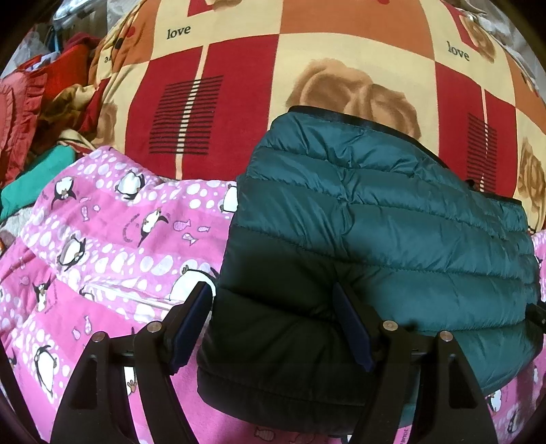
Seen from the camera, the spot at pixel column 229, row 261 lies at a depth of 12.5cm.
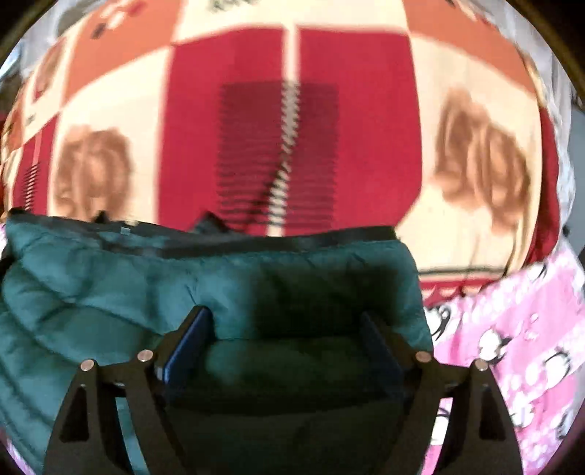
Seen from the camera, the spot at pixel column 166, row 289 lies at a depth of 11.4cm.
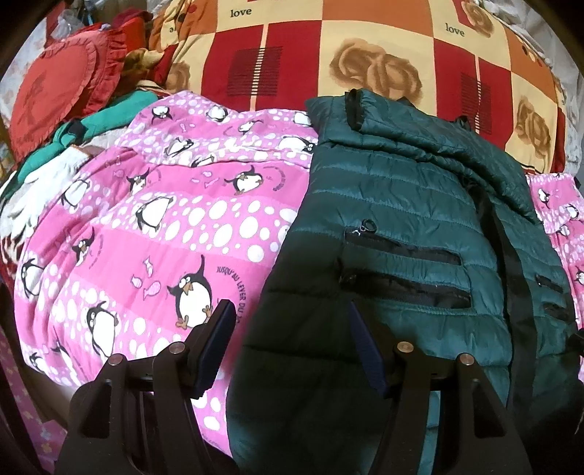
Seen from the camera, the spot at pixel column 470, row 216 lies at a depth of 19.0cm.
